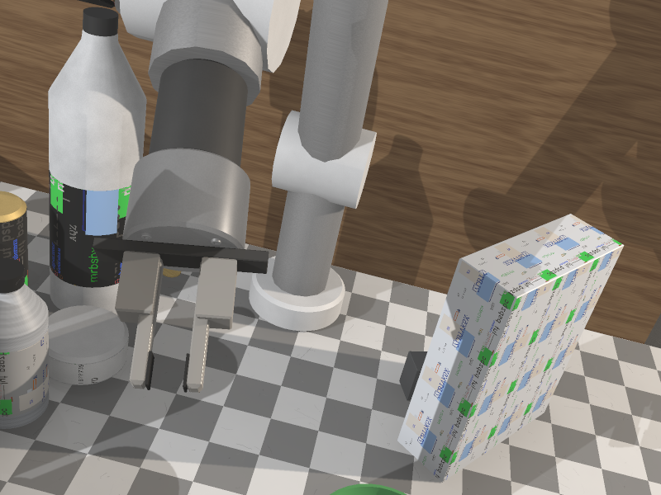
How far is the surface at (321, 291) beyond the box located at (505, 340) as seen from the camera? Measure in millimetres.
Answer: 239 mm
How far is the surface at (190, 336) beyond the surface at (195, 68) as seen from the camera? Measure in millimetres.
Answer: 403 mm
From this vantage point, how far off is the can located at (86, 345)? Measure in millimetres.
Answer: 724 mm
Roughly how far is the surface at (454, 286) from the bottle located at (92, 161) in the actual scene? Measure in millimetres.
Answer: 348 mm
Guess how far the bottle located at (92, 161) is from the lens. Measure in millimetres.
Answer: 708 mm
